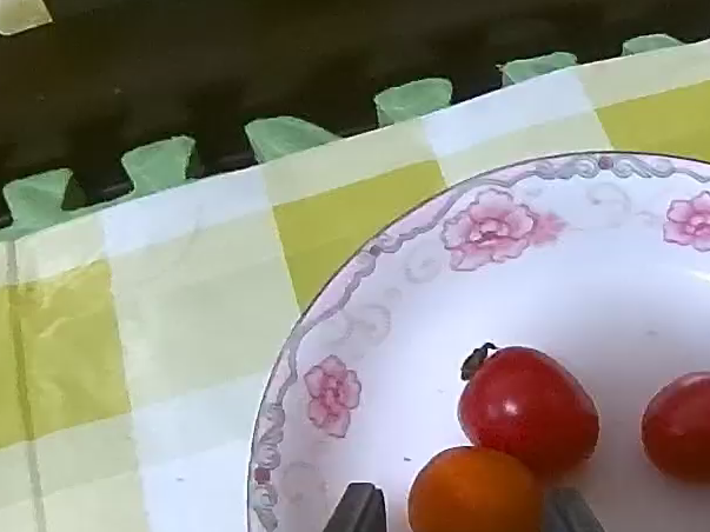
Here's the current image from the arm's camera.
Query: Is the flowered plate at pixel (636,267) to the right of the small red tomato at pixel (525,405) or to the left of it, in the image?
(A) left
(B) right
Result: (B) right
Query: Is the small red tomato at pixel (525,405) narrower than a width of 2.2 in?
(A) No
(B) Yes
Result: (B) Yes
Query: can you tell me if the flowered plate at pixel (636,267) is down or up from the small red tomato at pixel (525,405) in the picture?
(A) up
(B) down
Result: (A) up
